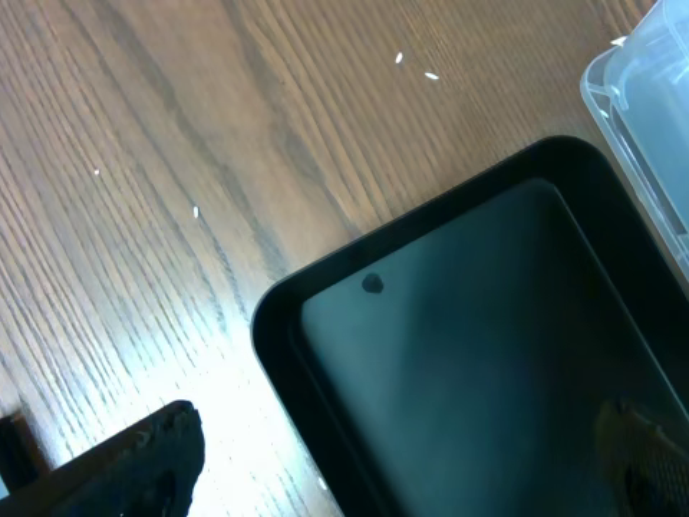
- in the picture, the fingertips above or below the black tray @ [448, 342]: below
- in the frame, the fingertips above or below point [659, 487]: above
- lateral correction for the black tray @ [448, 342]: right
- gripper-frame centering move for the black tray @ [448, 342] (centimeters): 2.8 right, 7.9 down
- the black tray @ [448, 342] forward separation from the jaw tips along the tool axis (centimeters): 13.6
